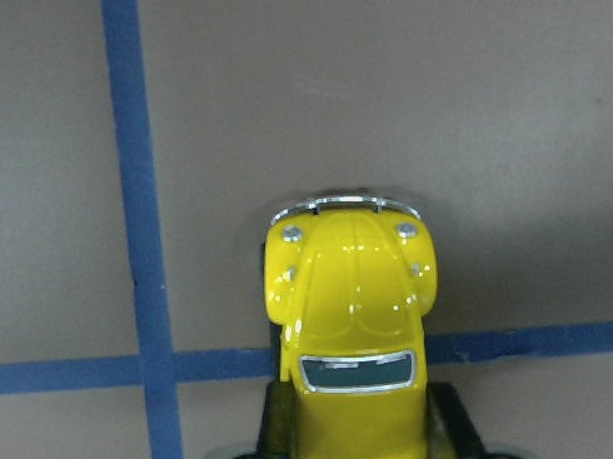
Give me the depth of the spot at (x=589, y=210). Tell me briefly.
Answer: The range from the camera to the spot at (x=589, y=210) is 17.6 cm.
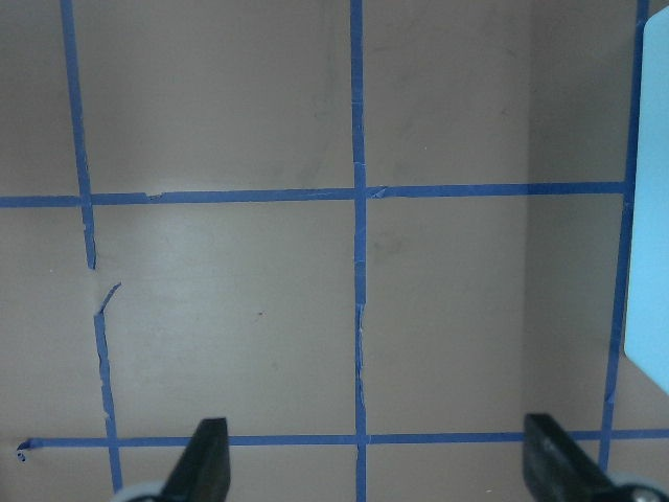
Give me the depth of the spot at (x=266, y=50). Tell me briefly.
Answer: The range from the camera to the spot at (x=266, y=50) is 41.1 cm.
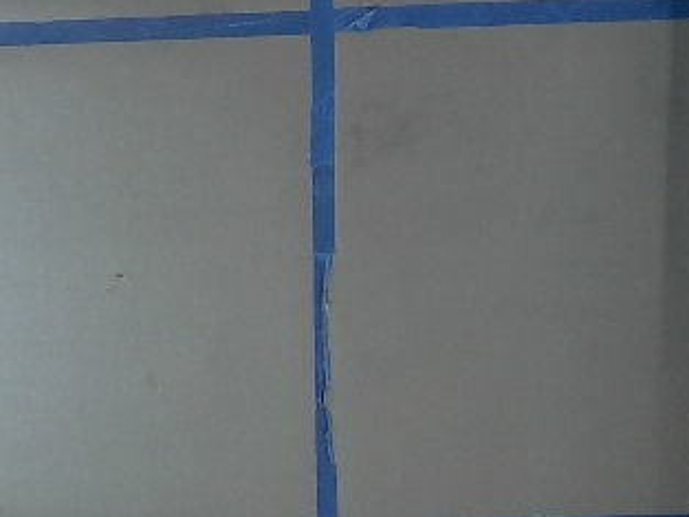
Give me the depth of the spot at (x=53, y=190). Tell me briefly.
Answer: The range from the camera to the spot at (x=53, y=190) is 44.9 cm.
